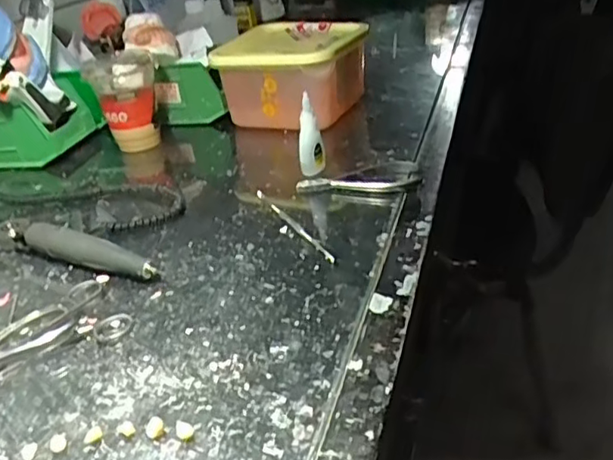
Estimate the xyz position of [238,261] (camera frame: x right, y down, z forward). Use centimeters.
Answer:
(-5.9, 2.7, 50.9)

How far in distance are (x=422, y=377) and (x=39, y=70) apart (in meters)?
1.041

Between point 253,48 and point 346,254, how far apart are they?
1.819 feet

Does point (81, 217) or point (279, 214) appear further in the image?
point (81, 217)

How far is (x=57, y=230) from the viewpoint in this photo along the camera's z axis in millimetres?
542

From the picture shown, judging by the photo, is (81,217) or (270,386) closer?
(270,386)

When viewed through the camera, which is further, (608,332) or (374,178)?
(608,332)

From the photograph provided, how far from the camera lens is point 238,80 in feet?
2.487

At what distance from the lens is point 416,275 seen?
1.509ft

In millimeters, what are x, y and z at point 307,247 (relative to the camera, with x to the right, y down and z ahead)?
(1, 15, 513)

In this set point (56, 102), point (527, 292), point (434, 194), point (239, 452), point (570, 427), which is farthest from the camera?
point (570, 427)

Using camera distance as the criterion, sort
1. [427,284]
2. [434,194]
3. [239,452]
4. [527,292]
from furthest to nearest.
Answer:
1. [527,292]
2. [427,284]
3. [434,194]
4. [239,452]

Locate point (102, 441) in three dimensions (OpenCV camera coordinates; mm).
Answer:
(-121, 125, 350)

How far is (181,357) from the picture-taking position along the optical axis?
0.408 metres

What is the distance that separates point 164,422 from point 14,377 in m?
0.130

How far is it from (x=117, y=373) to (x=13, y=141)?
47.3cm

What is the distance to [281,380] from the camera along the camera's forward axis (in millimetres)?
377

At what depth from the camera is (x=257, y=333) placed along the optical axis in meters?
0.420

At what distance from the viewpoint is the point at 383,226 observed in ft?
1.723

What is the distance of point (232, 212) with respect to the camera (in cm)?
58.9

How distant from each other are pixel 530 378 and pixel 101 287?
3.868 ft

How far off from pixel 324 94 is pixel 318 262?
0.324 meters

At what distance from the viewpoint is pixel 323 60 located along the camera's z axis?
70.0cm
